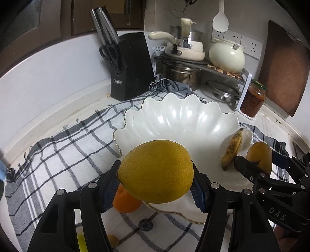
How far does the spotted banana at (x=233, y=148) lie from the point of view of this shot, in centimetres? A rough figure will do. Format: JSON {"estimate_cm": 21}
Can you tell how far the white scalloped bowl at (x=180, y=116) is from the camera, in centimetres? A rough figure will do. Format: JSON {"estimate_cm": 30}
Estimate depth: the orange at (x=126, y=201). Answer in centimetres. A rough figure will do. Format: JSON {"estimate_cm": 14}
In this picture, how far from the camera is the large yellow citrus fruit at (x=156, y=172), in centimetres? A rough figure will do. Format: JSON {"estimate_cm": 7}
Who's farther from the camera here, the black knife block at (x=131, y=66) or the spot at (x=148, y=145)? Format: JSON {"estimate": "black knife block at (x=131, y=66)"}
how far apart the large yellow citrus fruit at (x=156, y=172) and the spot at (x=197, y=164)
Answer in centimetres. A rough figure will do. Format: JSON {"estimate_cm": 18}
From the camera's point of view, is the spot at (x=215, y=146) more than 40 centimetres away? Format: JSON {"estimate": false}
